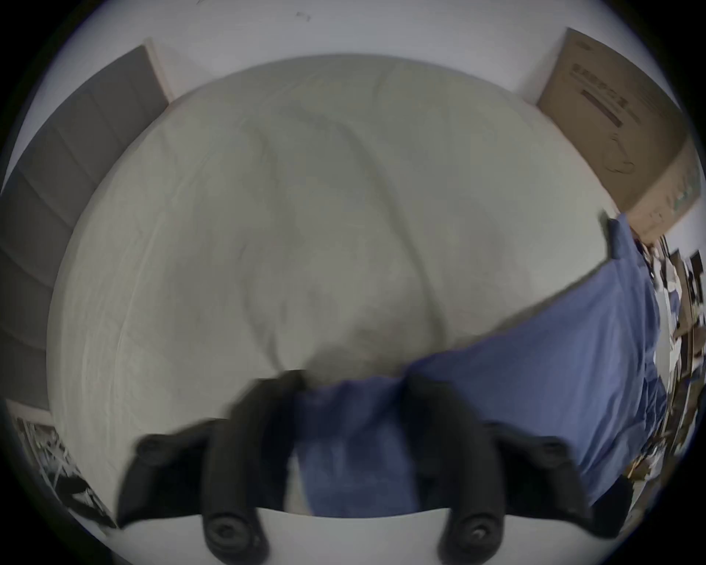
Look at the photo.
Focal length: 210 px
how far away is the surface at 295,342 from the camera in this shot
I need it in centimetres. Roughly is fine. 11 centimetres
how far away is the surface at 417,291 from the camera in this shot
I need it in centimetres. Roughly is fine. 12 centimetres
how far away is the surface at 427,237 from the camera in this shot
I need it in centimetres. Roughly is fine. 13 centimetres
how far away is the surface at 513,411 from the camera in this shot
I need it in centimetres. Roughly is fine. 11 centimetres
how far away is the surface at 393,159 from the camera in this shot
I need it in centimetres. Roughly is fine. 16 centimetres
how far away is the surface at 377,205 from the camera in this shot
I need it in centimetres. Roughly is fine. 14 centimetres
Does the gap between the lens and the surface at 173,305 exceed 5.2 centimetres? Yep
